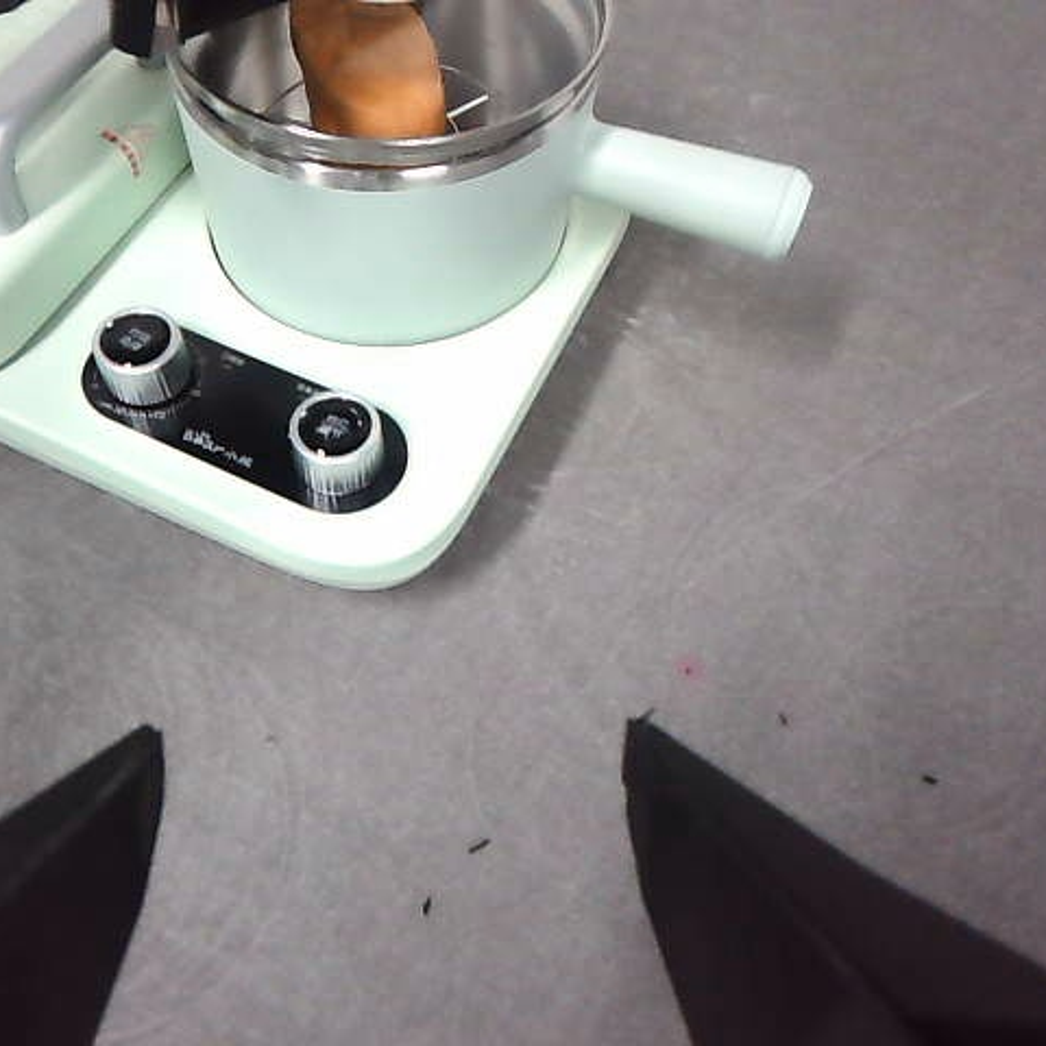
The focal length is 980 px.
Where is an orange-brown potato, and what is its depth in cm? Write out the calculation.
Position in the image: (365, 73)
Edges: (301, 69), (441, 69)
Size in the image = 441 − 301 = 140 px
Real size ≈ 5.0 cm
Depth = focal length × real size / size in the image = 980 × 5.0 / 140 = 35.0 cm
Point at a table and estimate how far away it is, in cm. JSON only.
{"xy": [813, 633], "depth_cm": 38.5}
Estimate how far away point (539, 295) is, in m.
0.40
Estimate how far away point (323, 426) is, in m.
0.35
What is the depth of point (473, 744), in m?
0.36
